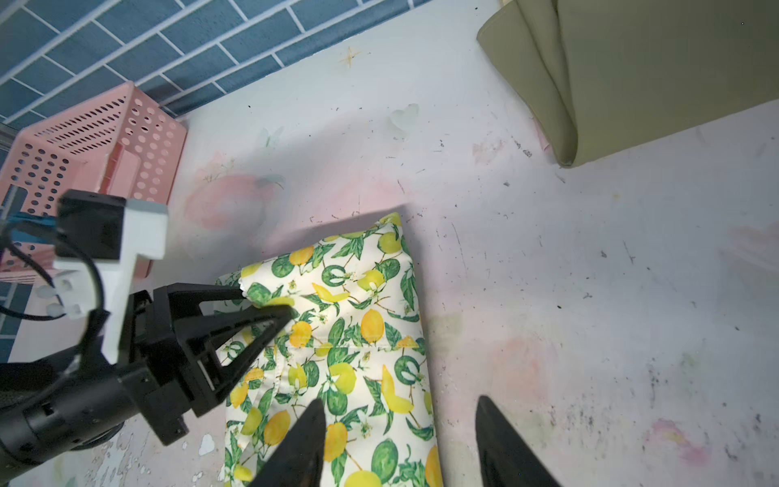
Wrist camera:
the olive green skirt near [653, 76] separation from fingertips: 0.246 meters
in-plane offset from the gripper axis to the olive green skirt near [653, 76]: right 0.169 meters and up 0.104 meters
